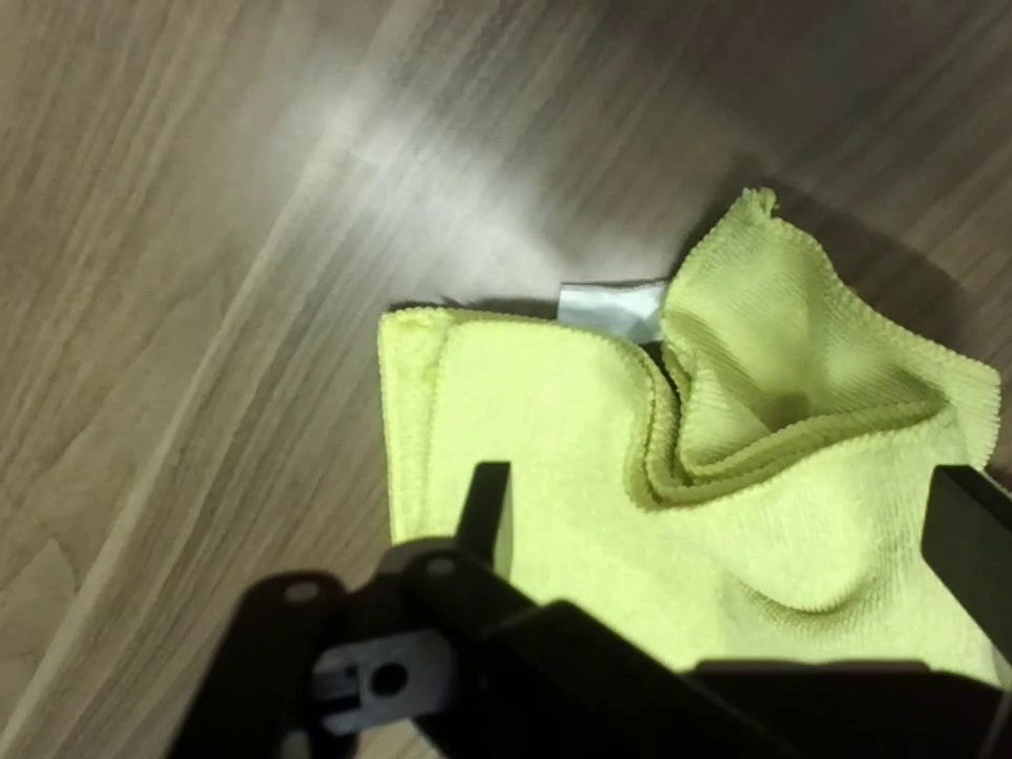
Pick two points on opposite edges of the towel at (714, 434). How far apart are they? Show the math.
Actual size ≈ 18.1 cm
Edge pixels: (385, 432), (995, 436)
Size in pixels = √((995 − 385)² + (436 − 432)²) = 610 px
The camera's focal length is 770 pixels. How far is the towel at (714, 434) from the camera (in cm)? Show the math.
Distance = focal length × actual size ÷ size in pixels = 770 × 18.1 ÷ 610 = 22.8 cm
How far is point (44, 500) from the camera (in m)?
0.283
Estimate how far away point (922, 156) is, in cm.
21.3
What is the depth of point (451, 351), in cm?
23.8
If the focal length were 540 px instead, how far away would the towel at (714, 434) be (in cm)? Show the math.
Distance = focal length × actual size ÷ size in pixels = 540 × 18.1 ÷ 610 = 16.0 cm
